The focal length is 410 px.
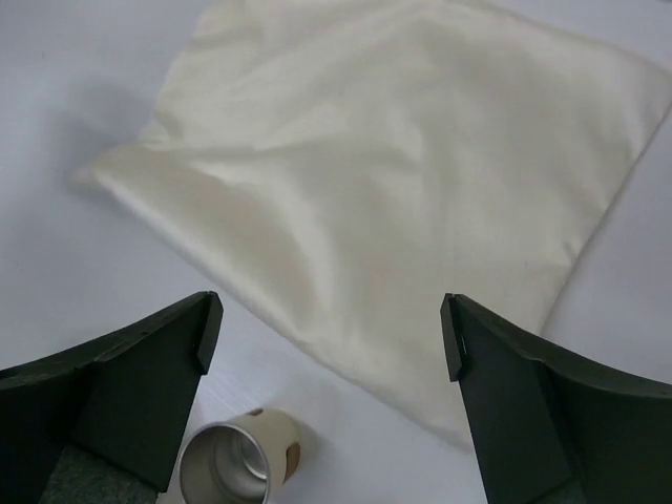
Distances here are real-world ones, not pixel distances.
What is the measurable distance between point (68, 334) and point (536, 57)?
56.1 cm

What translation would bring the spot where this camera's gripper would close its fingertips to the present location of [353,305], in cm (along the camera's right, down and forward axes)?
(1.3, 3.1, 21.9)

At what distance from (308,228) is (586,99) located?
0.271 metres

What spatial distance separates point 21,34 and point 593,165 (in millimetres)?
716

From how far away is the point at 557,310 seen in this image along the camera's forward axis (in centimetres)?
33.4

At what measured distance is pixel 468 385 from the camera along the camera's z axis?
12.6 cm

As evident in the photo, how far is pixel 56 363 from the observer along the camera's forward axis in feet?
0.271

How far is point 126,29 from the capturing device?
50.4 centimetres

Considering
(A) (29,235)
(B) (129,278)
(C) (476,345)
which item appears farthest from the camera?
(A) (29,235)

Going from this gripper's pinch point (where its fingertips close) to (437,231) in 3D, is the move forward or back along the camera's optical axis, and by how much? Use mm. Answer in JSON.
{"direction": "forward", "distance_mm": 216}

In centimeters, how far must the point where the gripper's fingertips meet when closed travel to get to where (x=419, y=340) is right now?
22.5

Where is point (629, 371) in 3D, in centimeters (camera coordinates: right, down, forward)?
(22.1, 9.5, 31.6)

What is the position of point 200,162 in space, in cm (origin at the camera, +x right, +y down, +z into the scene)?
(-15.6, -9.3, 44.2)

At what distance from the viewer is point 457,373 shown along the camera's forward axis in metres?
0.136

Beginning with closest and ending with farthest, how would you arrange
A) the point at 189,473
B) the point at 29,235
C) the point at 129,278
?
the point at 189,473
the point at 129,278
the point at 29,235

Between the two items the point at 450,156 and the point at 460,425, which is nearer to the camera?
the point at 460,425

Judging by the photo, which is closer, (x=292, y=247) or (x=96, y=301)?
(x=292, y=247)

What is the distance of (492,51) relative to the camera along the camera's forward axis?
378 mm

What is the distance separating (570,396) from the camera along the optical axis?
0.068 metres

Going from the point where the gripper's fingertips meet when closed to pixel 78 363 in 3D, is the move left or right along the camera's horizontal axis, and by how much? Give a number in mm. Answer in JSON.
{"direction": "left", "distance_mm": 48}

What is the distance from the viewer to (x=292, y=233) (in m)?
0.399

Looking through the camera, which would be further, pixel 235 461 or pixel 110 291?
pixel 110 291

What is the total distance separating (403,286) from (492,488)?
10.30 inches

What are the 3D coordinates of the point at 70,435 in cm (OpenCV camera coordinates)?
(-5.0, 3.4, 7.4)

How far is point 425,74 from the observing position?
1.270 feet

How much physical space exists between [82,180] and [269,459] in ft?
1.305

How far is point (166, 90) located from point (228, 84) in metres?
0.082
